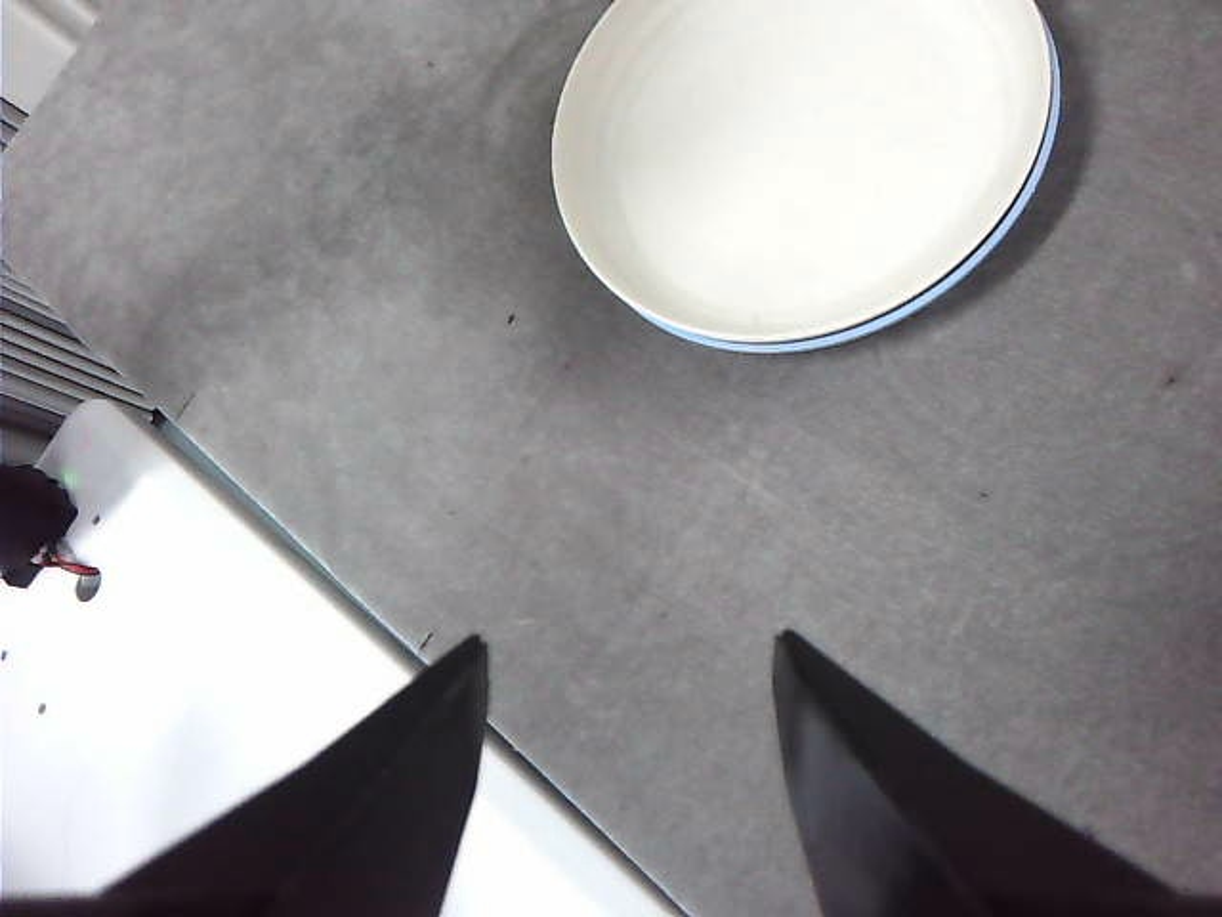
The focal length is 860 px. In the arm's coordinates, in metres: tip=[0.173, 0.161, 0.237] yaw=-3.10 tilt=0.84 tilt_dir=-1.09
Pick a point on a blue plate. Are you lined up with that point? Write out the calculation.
Blue plate: pixel (990, 243)
Spot straight below the gripper: (884, 744)
Offset right in the picture ≈ 0.060 m
Offset up in the picture ≈ 0.170 m
Picture right, in the arm's axes = (cos(yaw), sin(yaw)) = (cos(-3.10), sin(-3.10)) = (-0.999, -0.042)
Picture up, in the arm's axes = (-sin(yaw), cos(yaw)) = (0.042, -0.999)
Move = offset right × picture right + offset up × picture up = 0.060 × (-0.999, -0.042) + 0.170 × (0.042, -0.999) = (-0.053, -0.172) m
New position = tip + move = (0.173, 0.161) + (-0.053, -0.172) = (0.120, -0.011) m
Distance to move = √((-0.053)² + (-0.172)²) = 0.180 m
Lined up (within 0.02 m)? 0.180 ≥ 0.02, so no
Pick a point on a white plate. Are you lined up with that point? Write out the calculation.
White plate: pixel (802, 161)
Spot straight below the gripper: (884, 744)
Offset right in the picture ≈ -0.007 m
Offset up in the picture ≈ 0.239 m
Picture right, in the arm's axes = (cos(yaw), sin(yaw)) = (cos(-3.10), sin(-3.10)) = (-0.999, -0.042)
Picture up, in the arm's axes = (-sin(yaw), cos(yaw)) = (0.042, -0.999)
Move = offset right × picture right + offset up × picture up = -0.007 × (-0.999, -0.042) + 0.239 × (0.042, -0.999) = (0.017, -0.238) m
New position = tip + move = (0.173, 0.161) + (0.017, -0.238) = (0.190, -0.077) m
Distance to move = √(0.017² + (-0.238)²) = 0.239 m
Lined up (within 0.02 m)? 0.239 ≥ 0.02, so no
